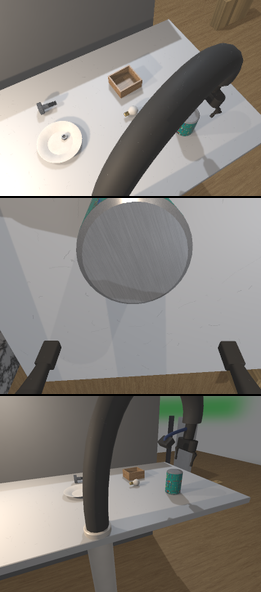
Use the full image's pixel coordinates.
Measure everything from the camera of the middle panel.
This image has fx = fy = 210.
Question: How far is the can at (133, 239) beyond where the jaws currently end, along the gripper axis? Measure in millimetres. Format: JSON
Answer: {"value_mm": 37}

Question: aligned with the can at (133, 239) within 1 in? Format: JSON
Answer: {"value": false}

